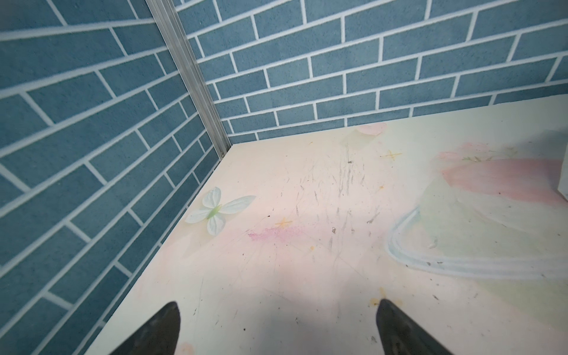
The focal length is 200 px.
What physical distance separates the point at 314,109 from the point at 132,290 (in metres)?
0.418

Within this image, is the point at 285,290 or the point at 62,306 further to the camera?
the point at 62,306

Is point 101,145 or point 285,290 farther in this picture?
point 101,145

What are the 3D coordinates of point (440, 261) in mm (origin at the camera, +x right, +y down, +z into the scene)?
(153, 59, 185)

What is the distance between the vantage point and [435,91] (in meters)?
0.358

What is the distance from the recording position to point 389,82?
0.365 m

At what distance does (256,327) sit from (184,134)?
1.303 ft

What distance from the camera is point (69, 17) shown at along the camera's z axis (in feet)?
0.863

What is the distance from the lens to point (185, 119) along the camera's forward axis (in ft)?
1.461

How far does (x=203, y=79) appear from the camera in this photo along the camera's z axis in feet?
1.383

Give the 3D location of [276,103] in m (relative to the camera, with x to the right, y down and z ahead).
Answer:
(-0.001, -0.182, 0.429)

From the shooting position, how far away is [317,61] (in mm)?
367

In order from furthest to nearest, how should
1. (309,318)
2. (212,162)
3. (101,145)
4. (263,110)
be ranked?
(212,162)
(263,110)
(101,145)
(309,318)

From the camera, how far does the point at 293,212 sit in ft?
0.906

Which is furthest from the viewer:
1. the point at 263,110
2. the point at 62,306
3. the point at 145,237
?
the point at 263,110

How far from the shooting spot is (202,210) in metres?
0.329

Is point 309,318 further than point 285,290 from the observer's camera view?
No

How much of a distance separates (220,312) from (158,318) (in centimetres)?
14.1

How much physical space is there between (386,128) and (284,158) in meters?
0.202

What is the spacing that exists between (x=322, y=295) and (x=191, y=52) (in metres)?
0.459

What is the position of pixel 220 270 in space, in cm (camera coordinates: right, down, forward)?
(-6.6, 8.6, 23.8)

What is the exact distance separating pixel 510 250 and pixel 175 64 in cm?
56.3

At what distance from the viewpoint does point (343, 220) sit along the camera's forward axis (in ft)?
0.807
